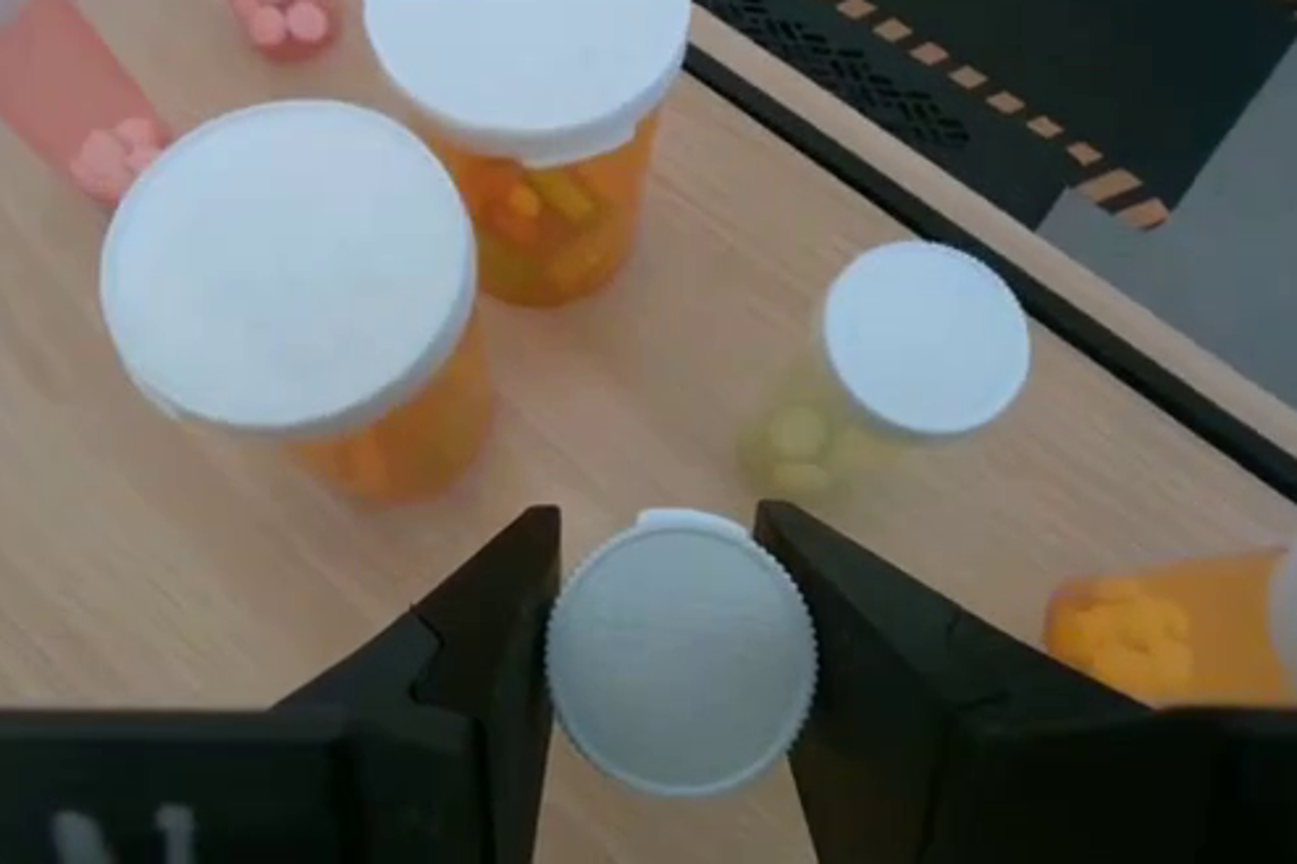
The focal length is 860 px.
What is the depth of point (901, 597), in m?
0.077
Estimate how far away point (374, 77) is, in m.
0.189
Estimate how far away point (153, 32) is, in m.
0.193
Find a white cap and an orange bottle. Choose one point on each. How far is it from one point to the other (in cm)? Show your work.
White cap: pixel (287, 290), depth ≈ 10.1 cm
Orange bottle: pixel (1256, 628), depth ≈ 10.9 cm
Offset across the image ≈ 12.9 cm
Depth offset = 10.9 - 10.1 = 0.8 cm
Straight-line distance = √(offset across the image² + depth offset²) = √(12.9² + 0.8²) = 12.9 cm
